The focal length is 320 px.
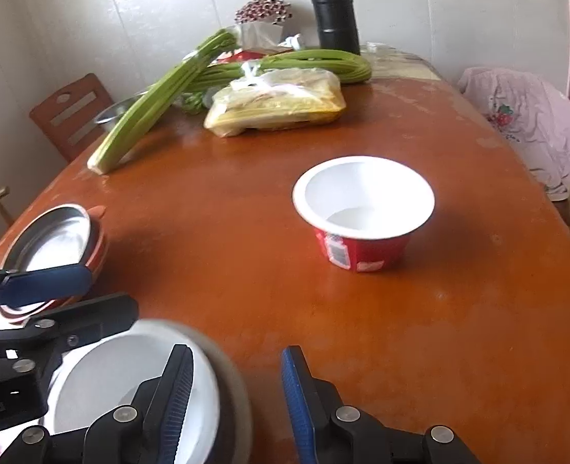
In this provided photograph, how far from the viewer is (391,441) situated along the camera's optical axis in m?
0.068

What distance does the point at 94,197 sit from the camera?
417mm

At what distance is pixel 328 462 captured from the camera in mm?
61

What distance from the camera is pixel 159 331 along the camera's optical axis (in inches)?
6.20

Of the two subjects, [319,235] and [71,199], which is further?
[71,199]

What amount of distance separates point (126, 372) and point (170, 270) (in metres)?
0.135

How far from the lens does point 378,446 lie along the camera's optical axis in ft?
0.200

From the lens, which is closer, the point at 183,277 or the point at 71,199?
the point at 183,277

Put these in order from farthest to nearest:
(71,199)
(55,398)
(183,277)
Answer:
(71,199) > (183,277) > (55,398)

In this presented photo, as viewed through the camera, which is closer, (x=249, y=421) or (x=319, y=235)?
(x=249, y=421)

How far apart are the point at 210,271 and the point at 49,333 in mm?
184

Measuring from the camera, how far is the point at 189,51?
1077 millimetres

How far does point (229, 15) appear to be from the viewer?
97.6 cm

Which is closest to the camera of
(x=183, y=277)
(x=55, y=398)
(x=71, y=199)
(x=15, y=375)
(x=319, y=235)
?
(x=15, y=375)

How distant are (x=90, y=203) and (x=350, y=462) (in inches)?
18.50

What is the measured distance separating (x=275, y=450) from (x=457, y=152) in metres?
0.406

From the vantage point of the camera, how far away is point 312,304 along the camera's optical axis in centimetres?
23.0

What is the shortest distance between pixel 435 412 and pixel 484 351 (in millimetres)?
60

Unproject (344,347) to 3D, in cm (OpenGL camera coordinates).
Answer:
(4.2, -7.6, -20.0)

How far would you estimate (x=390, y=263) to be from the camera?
0.245 metres

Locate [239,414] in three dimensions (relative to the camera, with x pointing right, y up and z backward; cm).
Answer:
(-1.9, -8.6, -13.1)

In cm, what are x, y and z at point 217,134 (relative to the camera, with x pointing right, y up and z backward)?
(-10.1, 15.5, -47.4)

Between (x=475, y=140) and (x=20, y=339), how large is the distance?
0.532 metres
